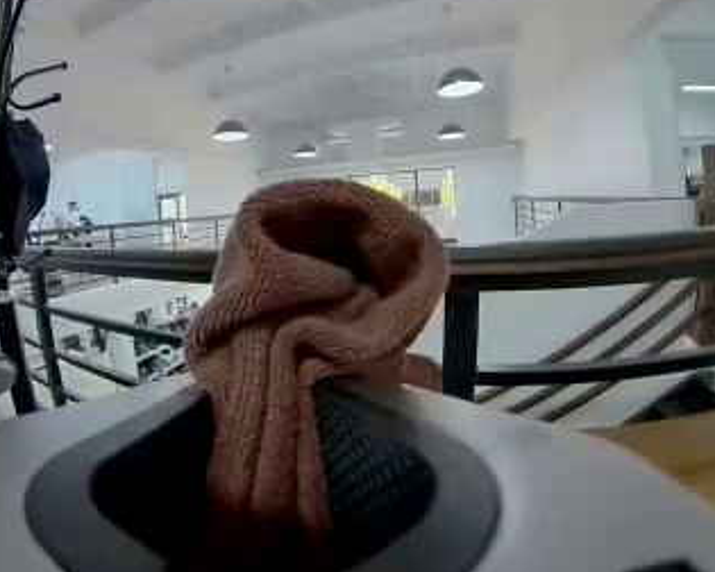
> What distance is there between the coat rack at <1, 173> and point <259, 357>? I need it in cm.
72.9
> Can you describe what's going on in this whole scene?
A reddish-brown ribbed cloth is bunched up right in front of the camera, above a pale surface with a dark textured recess. Behind it, dark metal railings overlook a bright, white, high-ceilinged interior with dome-shaped hanging lamps. Desks and a few people can be made out on the left.
> Which one's further back, the cloth at <296, 300> or the coat rack at <1, 173>?
coat rack
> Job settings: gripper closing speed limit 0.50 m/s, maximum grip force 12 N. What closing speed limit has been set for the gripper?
0.50 m/s
> How far apart, point to point, are the cloth at <296, 300> and point <489, 430>? I need it in cm.
5.9
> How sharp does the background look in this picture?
It looks soft and a bit blurry, with little fine detail.
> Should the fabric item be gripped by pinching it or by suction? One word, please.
Pinching
